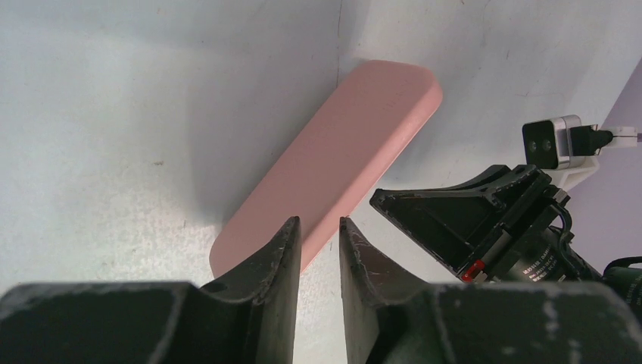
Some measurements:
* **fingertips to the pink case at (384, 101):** 72 mm.
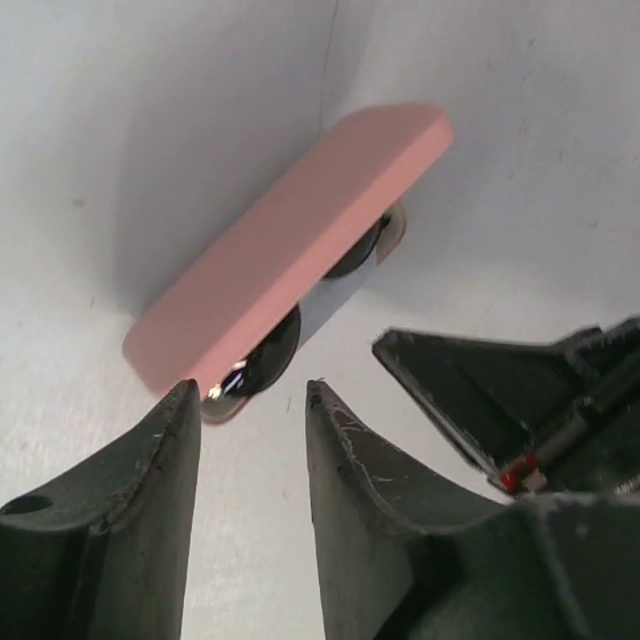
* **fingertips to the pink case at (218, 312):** 77 mm.
